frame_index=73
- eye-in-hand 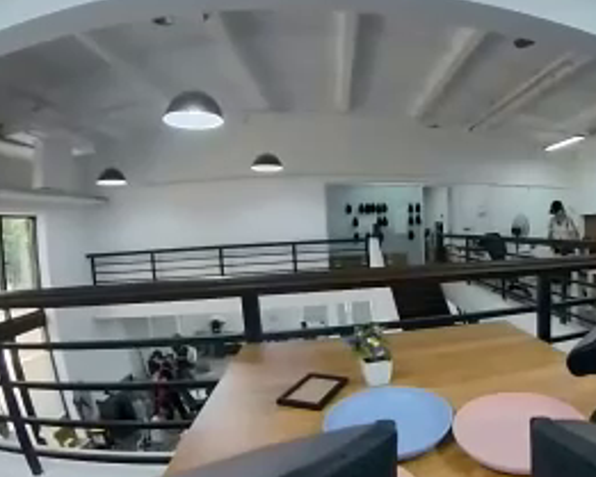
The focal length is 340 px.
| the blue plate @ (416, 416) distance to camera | 0.60m |
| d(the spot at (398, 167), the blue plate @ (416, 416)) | 5.53m |
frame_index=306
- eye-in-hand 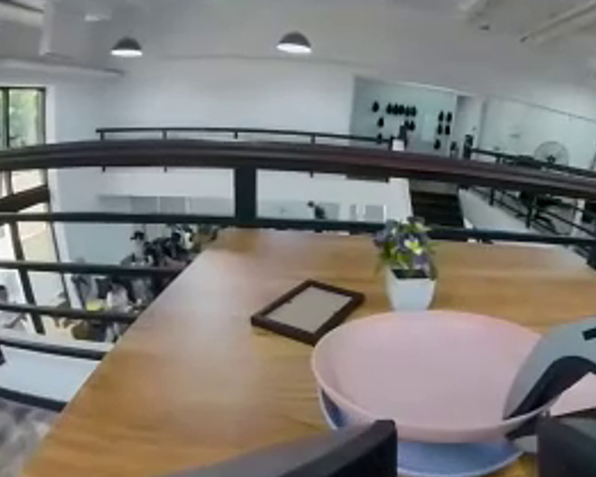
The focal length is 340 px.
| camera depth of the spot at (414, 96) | 5.28m |
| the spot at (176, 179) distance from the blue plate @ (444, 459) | 5.93m |
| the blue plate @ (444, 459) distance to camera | 0.24m |
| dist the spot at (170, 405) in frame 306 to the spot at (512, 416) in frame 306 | 0.34m |
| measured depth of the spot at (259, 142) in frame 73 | 6.00m |
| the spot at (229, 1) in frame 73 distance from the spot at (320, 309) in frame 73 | 4.56m |
